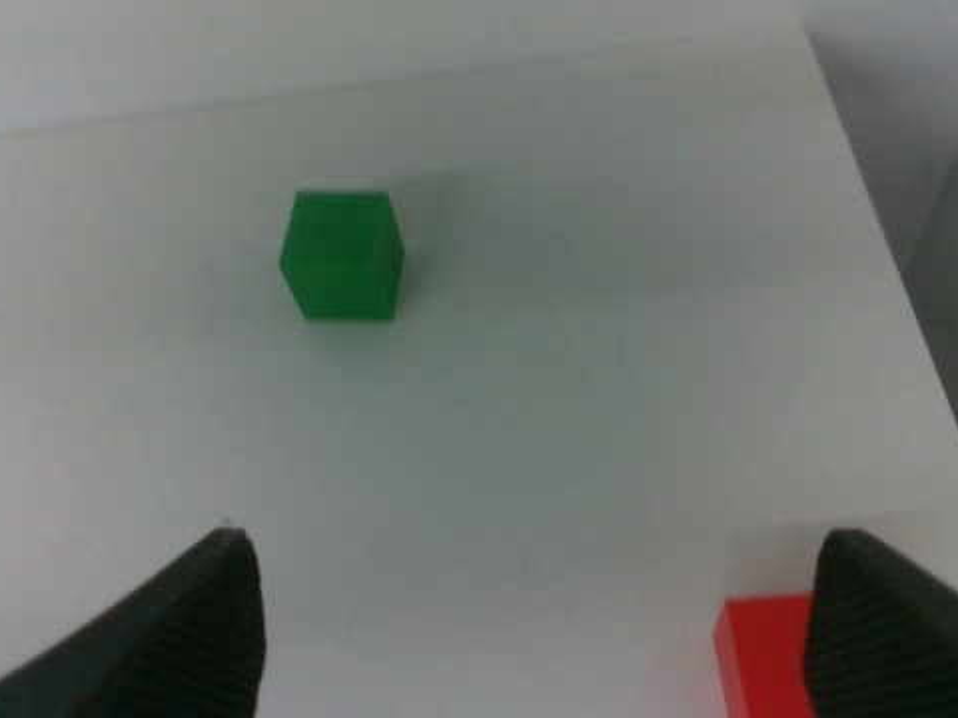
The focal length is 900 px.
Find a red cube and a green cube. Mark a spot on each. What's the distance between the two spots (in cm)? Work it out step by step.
Red cube: pixel (771, 653), depth ≈ 33.4 cm
Green cube: pixel (342, 254), depth ≈ 46.5 cm
Offset in the image plane ≈ 24.1 cm
Depth offset = 46.5 - 33.4 = 13.1 cm
Straight-line distance = √(offset in the image plane² + depth offset²) = √(24.1² + 13.1²) = 27.4 cm
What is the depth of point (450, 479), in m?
0.444
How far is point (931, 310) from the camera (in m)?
0.780
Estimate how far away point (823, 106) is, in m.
0.555
